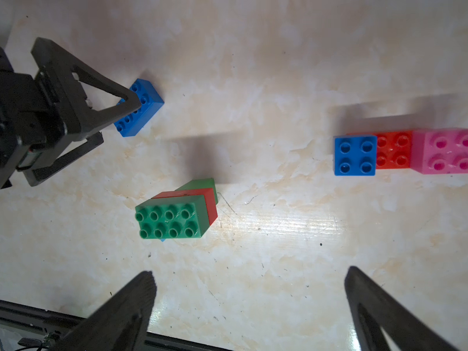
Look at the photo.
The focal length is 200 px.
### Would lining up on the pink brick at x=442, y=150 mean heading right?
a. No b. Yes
b

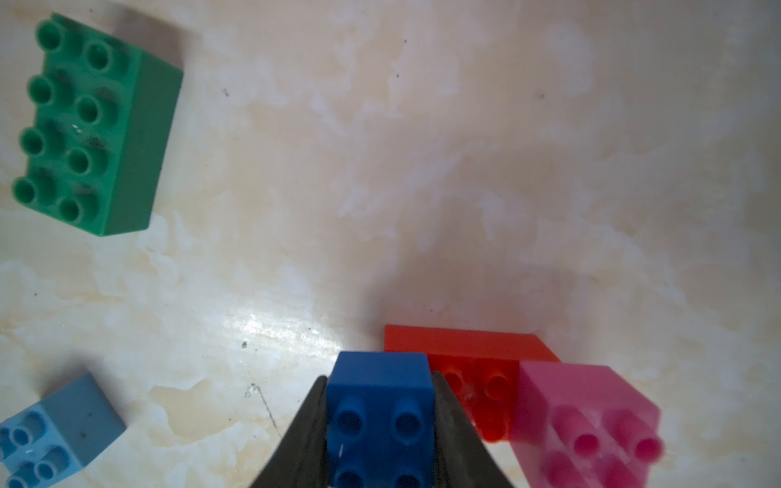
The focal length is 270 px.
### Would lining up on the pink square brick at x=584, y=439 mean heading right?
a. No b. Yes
b

